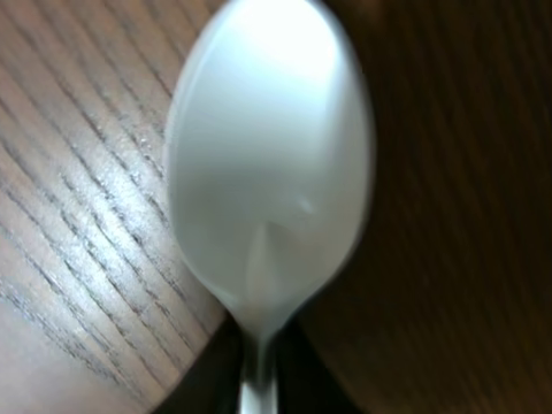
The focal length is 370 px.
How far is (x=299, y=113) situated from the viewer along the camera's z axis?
69mm

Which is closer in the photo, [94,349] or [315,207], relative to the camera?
[315,207]

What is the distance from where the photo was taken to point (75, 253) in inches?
3.35

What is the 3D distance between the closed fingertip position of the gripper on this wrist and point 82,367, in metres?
0.05

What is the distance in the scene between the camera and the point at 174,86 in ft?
0.24

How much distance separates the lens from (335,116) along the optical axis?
0.227 feet

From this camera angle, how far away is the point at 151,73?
0.07 metres

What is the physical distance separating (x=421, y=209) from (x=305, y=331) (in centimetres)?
4.1

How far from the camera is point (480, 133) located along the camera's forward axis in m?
0.08

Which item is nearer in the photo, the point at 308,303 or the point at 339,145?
the point at 339,145

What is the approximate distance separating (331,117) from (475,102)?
3.1cm

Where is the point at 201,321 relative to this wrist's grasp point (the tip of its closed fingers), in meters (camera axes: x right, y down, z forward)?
(-0.013, -0.005, -0.001)

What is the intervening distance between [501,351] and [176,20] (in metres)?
0.11

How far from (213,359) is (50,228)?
0.159ft

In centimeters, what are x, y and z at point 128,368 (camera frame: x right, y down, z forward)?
(-4.0, 4.4, 9.9)

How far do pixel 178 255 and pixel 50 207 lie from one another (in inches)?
1.21

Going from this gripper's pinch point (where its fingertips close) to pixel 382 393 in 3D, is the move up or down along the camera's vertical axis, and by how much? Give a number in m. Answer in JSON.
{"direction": "down", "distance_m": 0.018}

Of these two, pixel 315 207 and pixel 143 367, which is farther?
pixel 143 367

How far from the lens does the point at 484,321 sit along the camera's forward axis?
0.10 meters

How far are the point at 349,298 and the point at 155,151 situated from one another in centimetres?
5.7

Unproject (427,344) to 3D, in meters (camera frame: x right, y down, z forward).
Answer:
(0.039, 0.036, 0.099)

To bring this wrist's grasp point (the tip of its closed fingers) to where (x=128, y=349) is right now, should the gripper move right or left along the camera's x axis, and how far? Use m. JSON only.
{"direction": "left", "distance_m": 0.033}

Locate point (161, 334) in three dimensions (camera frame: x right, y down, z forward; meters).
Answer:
(-0.030, 0.033, 0.095)

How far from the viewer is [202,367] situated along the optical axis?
0.07 m

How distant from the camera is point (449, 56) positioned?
74 millimetres
